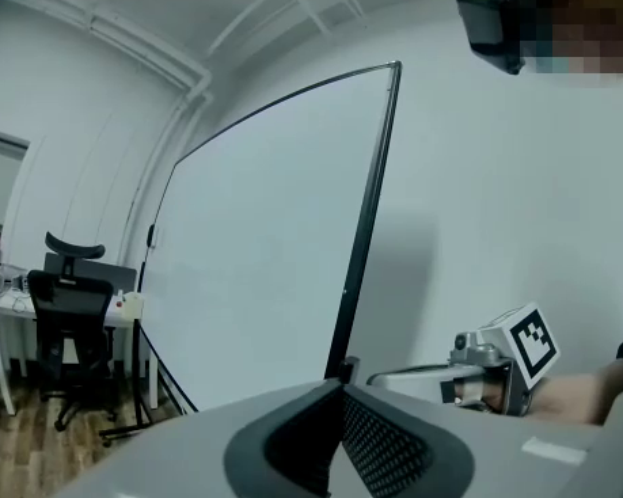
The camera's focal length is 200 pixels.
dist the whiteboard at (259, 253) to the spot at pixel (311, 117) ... 32.3 cm
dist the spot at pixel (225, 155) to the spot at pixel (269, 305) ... 54.4 cm
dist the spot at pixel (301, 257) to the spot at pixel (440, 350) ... 44.7 cm
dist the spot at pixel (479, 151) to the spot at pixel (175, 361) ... 119.6 cm
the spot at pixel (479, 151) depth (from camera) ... 51.5 cm
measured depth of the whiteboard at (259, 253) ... 40.8 cm
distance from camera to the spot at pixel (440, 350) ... 43.4 cm
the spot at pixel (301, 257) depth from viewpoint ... 34.1 cm
